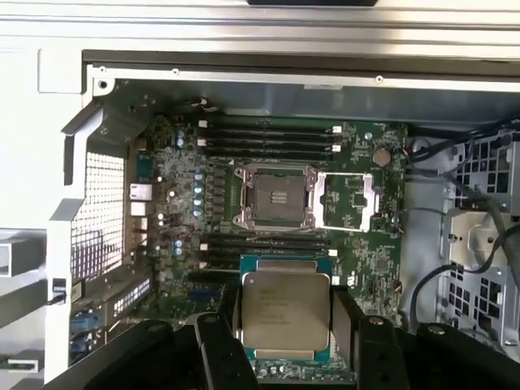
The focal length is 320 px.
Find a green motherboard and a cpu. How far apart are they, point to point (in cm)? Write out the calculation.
Green motherboard: at (365, 228), depth ≈ 33.7 cm
Cpu: at (286, 314), depth ≈ 15.7 cm
Gap in the image plane ≈ 10.0 cm
Depth gap = 33.7 - 15.7 = 18.0 cm
Distance = √(gap in the image plane² + depth gap²) = √(10.0² + 18.0²) = 20.6 cm
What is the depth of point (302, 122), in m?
0.36
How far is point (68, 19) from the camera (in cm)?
38.8
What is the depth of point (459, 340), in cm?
10.3
